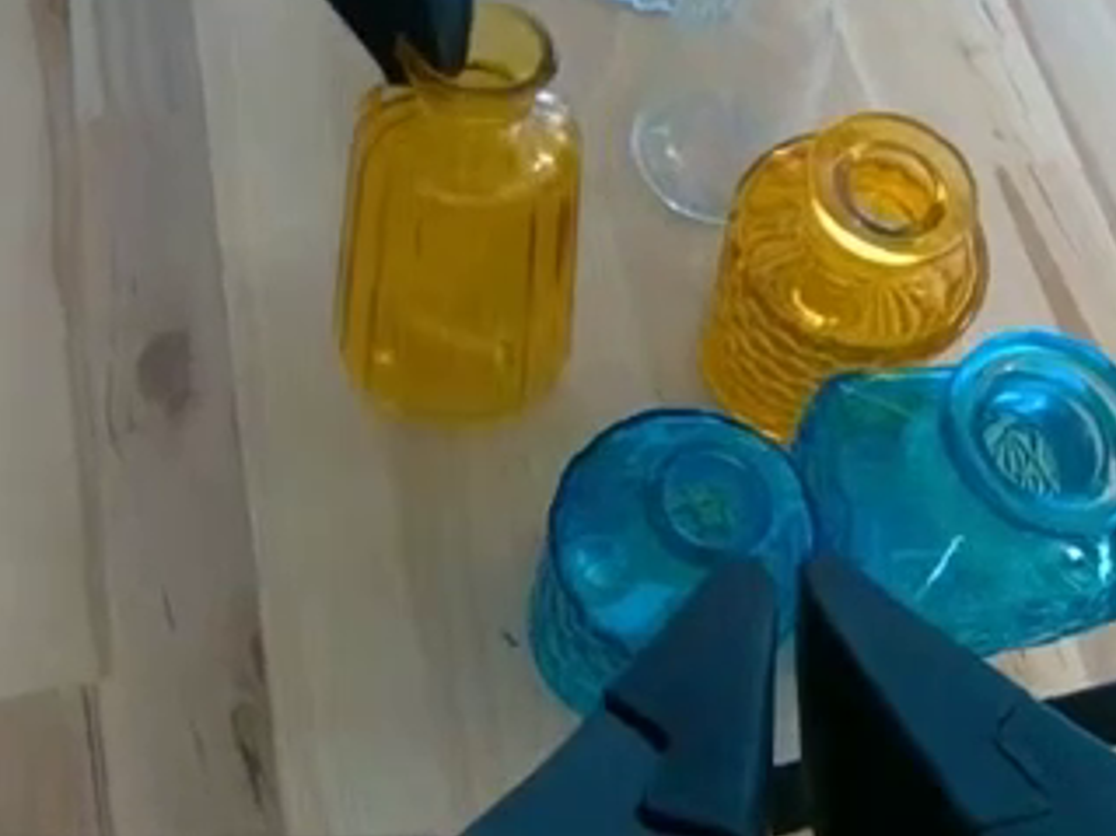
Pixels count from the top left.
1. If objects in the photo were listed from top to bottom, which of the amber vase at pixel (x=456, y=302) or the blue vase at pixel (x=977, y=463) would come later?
The blue vase.
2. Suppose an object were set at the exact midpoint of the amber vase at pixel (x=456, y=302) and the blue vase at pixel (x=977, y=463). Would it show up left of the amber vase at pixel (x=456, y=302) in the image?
No.
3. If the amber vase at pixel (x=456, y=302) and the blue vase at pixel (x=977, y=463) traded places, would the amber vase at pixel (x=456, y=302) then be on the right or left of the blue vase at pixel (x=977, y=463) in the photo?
Right.
